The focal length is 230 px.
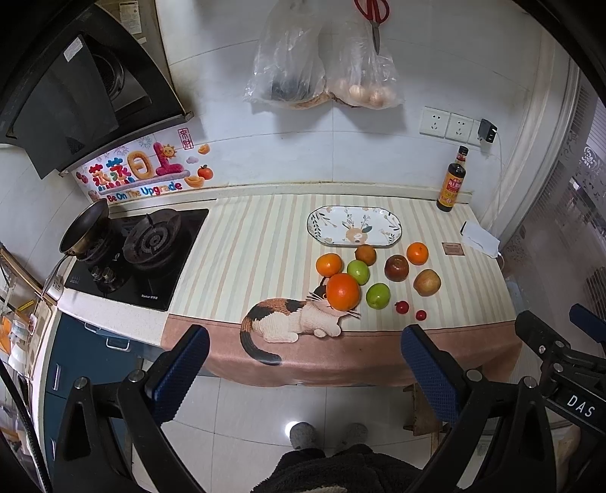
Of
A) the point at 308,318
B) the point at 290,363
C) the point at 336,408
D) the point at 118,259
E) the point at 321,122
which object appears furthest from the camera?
the point at 336,408

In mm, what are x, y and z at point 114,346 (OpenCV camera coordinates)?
(-650, 300, 554)

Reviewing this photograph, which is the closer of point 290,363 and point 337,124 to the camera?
point 290,363

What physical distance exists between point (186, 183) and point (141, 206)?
0.30 metres

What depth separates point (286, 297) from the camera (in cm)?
56.1

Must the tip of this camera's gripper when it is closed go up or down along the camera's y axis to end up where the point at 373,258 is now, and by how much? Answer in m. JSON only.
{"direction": "up", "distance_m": 0.033}

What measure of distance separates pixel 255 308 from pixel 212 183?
1.691 feet

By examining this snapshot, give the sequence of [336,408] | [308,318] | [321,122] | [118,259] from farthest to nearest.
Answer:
[336,408]
[118,259]
[321,122]
[308,318]

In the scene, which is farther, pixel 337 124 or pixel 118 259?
pixel 118 259

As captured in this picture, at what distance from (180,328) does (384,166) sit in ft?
2.53

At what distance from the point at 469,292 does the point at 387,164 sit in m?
0.47

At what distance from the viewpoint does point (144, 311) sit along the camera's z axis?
547 mm

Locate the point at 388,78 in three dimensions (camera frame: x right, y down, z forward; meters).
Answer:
(0.188, -0.400, 0.380)

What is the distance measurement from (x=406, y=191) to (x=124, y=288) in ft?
3.36

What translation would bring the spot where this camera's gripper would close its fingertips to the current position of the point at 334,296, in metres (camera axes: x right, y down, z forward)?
(0.065, 0.049, 0.369)

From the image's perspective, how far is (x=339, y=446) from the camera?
0.86m

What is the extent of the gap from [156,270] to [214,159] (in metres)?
0.41

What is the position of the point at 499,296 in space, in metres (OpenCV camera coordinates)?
(0.576, 0.114, 0.501)

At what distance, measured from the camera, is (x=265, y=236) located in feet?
2.25

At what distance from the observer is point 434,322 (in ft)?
1.60

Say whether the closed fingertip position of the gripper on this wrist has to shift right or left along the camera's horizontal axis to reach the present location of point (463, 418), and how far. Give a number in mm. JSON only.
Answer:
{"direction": "right", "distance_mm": 50}

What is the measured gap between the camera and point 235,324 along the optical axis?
0.52m

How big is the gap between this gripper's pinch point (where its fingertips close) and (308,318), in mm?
408

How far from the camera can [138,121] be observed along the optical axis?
47.1cm

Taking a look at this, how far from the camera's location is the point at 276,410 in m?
1.03

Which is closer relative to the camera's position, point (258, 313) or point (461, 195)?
point (258, 313)

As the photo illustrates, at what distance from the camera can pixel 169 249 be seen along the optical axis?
0.67m
